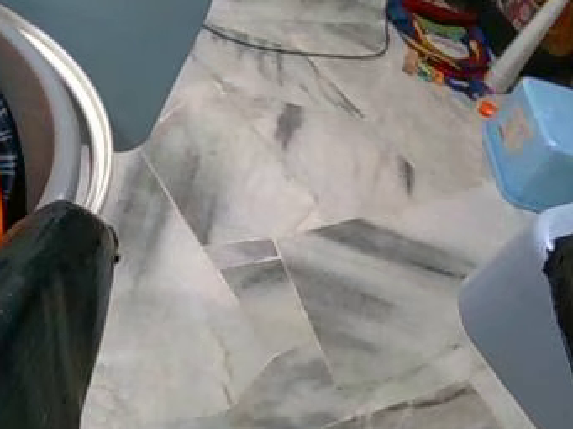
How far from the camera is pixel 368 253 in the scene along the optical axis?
1295mm

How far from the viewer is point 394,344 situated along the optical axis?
1170 mm

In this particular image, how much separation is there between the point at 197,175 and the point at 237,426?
49.1 cm

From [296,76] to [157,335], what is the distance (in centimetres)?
80.1

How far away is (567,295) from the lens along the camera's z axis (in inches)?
3.78

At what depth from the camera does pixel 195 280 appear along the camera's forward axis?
110.6 centimetres

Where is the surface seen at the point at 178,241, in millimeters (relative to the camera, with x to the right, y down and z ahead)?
(-182, 45, 1148)

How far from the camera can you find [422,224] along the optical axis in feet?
4.622

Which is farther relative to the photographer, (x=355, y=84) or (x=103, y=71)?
(x=355, y=84)

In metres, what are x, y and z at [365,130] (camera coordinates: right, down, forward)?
(0.178, -0.191, 1.555)

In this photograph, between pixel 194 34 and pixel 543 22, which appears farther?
pixel 543 22

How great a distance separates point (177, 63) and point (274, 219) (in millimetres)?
740

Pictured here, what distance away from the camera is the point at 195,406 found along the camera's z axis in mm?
961

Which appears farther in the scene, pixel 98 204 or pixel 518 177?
pixel 518 177

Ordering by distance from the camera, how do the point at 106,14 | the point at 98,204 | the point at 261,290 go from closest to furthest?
1. the point at 98,204
2. the point at 106,14
3. the point at 261,290

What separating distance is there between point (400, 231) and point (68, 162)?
105.1 cm

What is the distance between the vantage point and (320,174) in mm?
1396

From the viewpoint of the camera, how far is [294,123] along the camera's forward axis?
1.476 metres

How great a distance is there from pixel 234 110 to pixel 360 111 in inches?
12.93

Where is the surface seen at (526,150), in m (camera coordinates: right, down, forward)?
(0.548, -0.146, 1.563)

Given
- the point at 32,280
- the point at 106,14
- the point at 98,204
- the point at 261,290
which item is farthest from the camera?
the point at 261,290

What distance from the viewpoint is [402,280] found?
4.202 feet

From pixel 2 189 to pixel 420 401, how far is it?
33.06 inches
